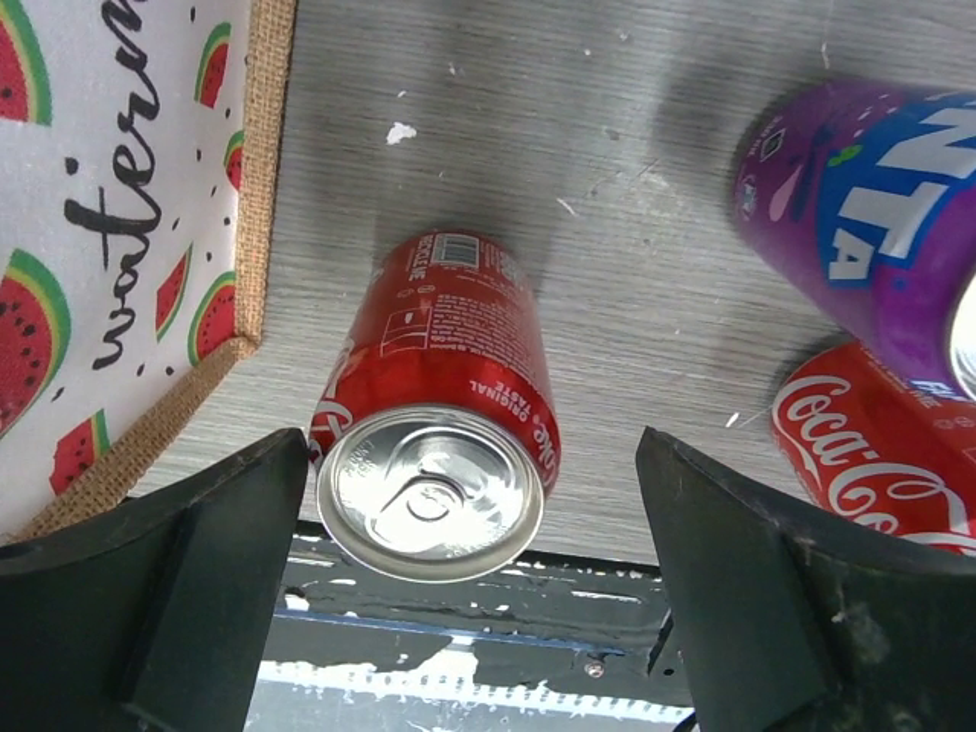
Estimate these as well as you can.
pointing line of jaws within 45 mm of the red can seen at (438, 372)
(yes/no) yes
What is the separation between the fingertips and the canvas bag seen at (138, 209), in mm? Leave out the unit. 97
Advance the TCP 100 mm along its approach direction: would it remain short of the purple grape soda can seen at (856, 191)? (yes/no) no
